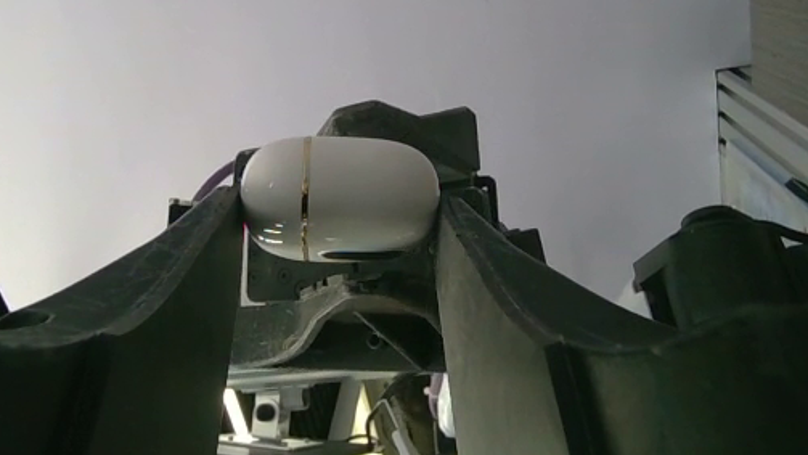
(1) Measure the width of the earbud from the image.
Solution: approximately 1.1 inches
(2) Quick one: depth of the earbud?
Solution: approximately 5.3 inches
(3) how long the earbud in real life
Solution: approximately 1.7 inches
